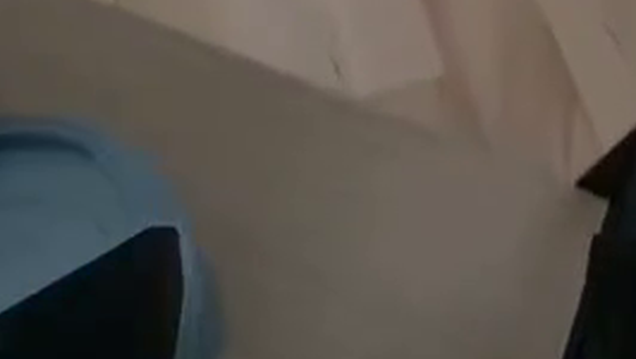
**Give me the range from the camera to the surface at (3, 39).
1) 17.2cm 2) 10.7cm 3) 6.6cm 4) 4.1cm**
1

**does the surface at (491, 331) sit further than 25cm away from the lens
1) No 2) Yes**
1

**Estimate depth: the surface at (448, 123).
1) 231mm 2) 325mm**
2

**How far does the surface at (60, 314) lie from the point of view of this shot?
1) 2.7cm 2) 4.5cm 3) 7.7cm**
3

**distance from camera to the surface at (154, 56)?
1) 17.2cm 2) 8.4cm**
1

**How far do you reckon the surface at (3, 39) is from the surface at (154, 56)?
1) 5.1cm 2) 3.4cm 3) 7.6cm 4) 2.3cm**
2

